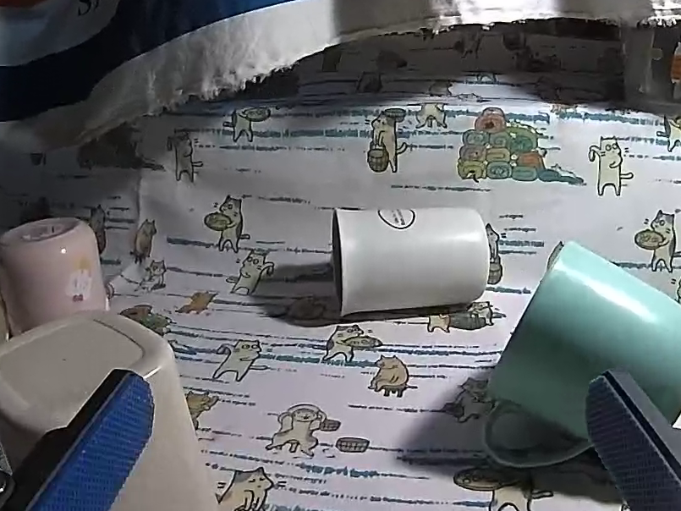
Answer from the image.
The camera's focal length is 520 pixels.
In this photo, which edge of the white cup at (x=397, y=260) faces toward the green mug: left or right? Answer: right
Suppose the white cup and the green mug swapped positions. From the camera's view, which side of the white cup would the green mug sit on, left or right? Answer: left
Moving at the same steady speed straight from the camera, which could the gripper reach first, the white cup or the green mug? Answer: the green mug
